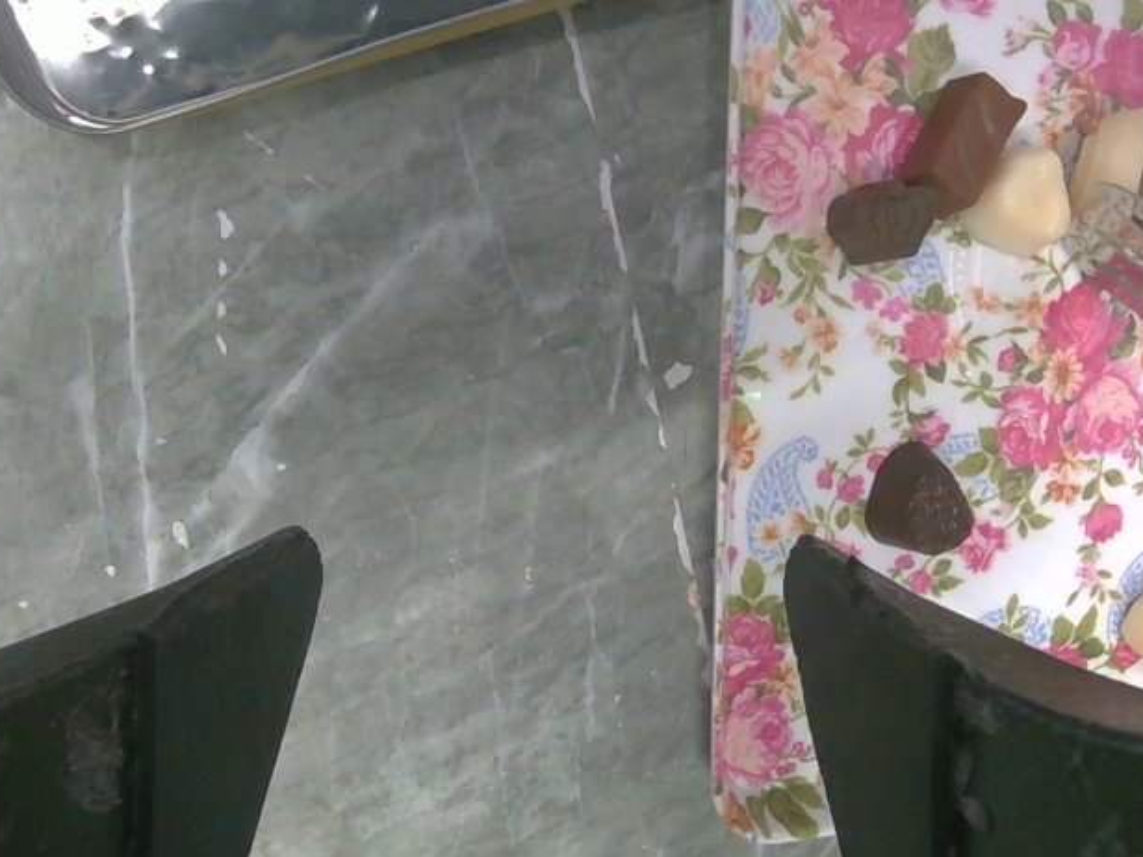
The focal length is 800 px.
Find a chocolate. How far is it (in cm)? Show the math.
Location: (919, 509)
Opposite edges: (872, 483), (973, 516)
Size in the image = √((973 − 872)² + (516 − 483)²) = 106 px
Actual size ≈ 3.2 cm
Distance from the camera = focal length × actual size / size in the image = 800 × 3.2 / 106 = 24.2 cm
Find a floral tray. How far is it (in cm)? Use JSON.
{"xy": [1121, 453], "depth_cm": 27.3}
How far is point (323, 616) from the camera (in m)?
0.23
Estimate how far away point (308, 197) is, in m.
0.21
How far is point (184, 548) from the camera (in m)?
0.21
